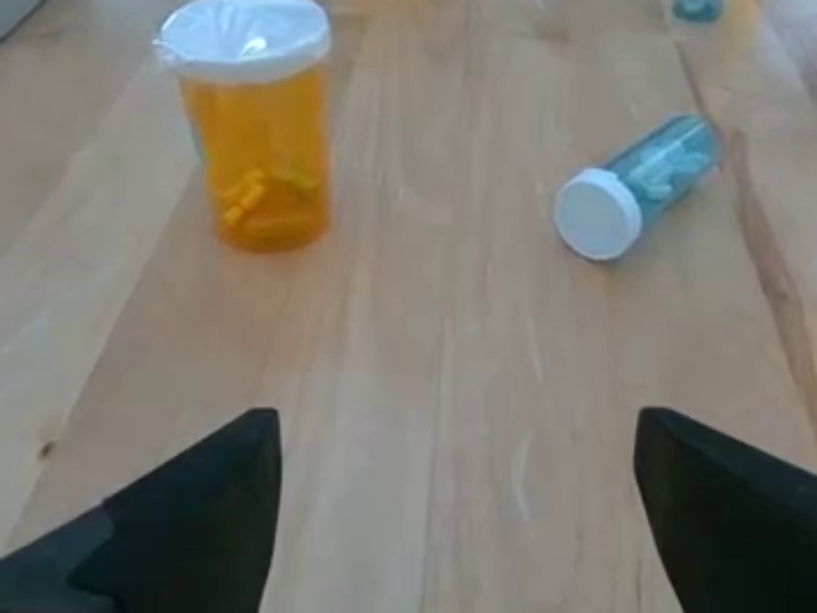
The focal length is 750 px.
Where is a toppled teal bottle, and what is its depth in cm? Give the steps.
Position in the image: (616, 195)
Edges: (613, 157), (663, 209)
Size in pixels = sqrt((663 - 613)^2 + (209 - 157)^2) = 72 px
Real size: about 2.2 cm
Distance from the camera = focal length * real size / size in pixels = 750 * 2.2 / 72 = 22.9 cm
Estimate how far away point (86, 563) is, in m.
0.06
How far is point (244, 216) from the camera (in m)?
0.23
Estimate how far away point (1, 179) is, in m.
0.27
